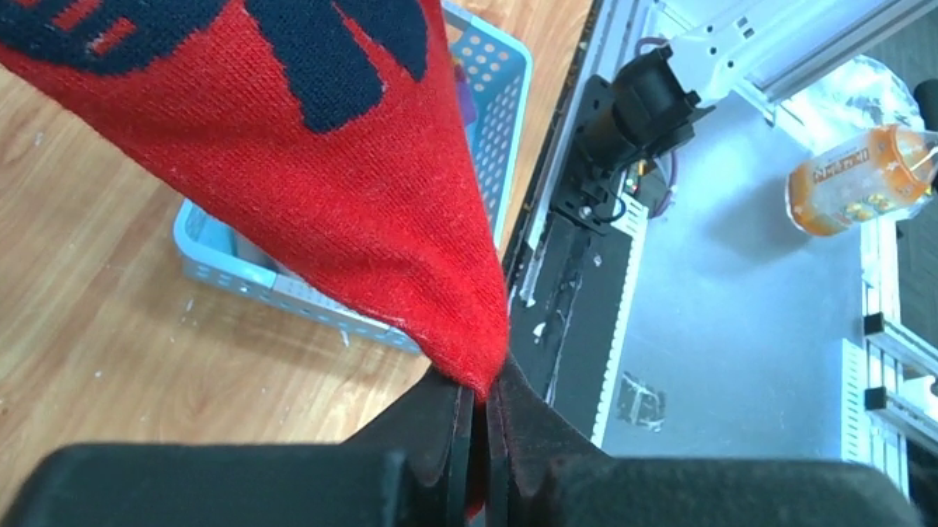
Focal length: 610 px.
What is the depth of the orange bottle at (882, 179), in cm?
73.3
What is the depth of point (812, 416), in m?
0.70
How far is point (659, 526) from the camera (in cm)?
3.2
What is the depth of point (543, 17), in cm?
70.4
